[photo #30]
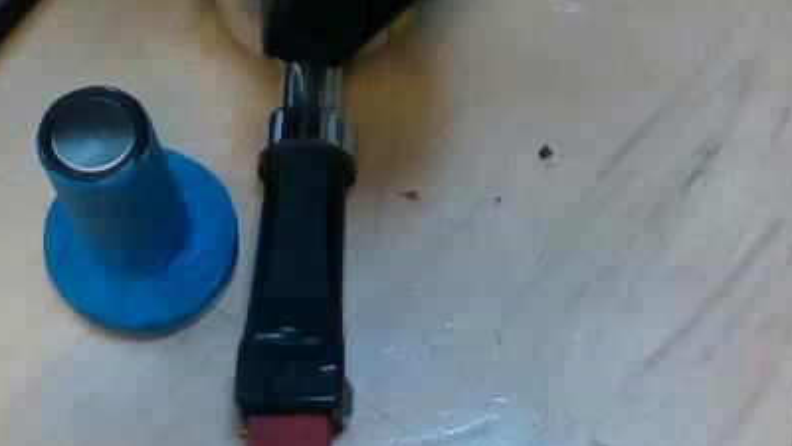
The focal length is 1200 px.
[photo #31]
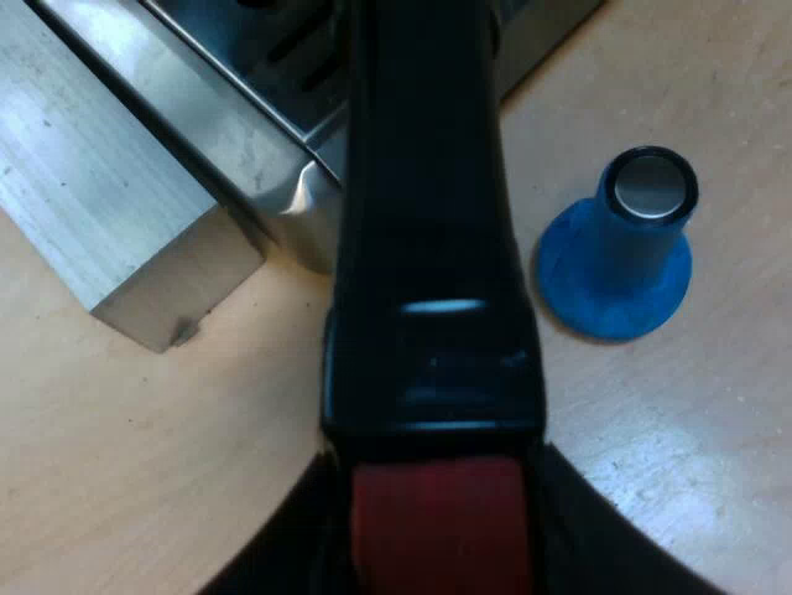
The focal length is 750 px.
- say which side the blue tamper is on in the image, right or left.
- right
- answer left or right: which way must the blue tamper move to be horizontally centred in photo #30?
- right
